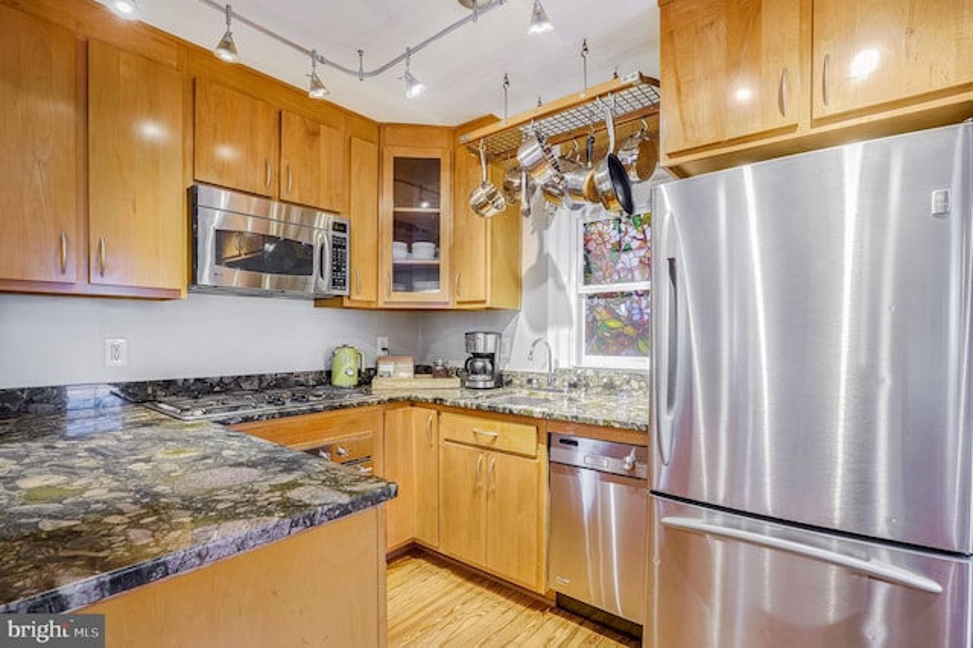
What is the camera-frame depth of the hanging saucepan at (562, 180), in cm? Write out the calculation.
Edges: (572, 144), (571, 210)
Physical span across the view ≈ 29.3 cm
Apparent span = sqrt((572 - 571)^2 + (210 - 144)^2) = 66 px
Focal length ≈ 480 px
Depth = focal length * physical span / apparent span = 480 * 29.3 / 66 = 213.1 cm
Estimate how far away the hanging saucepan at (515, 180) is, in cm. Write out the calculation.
Edges: (515, 157), (515, 203)
Physical span across the view ≈ 21.8 cm
Apparent span = 203 - 157 = 46 px
Depth = focal length * physical span / apparent span = 480 * 21.8 / 46 = 227.5 cm
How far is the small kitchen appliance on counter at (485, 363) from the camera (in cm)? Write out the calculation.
Edges: (482, 331), (482, 389)
Physical span across the view ≈ 31.9 cm
Apparent span = 389 - 331 = 58 px
Depth = focal length * physical span / apparent span = 480 * 31.9 / 58 = 264.0 cm
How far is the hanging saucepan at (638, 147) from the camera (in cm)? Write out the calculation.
Edges: (641, 120), (641, 182)
Physical span across the view ≈ 25.3 cm
Apparent span = 182 - 120 = 62 px
Depth = focal length * physical span / apparent span = 480 * 25.3 / 62 = 195.9 cm
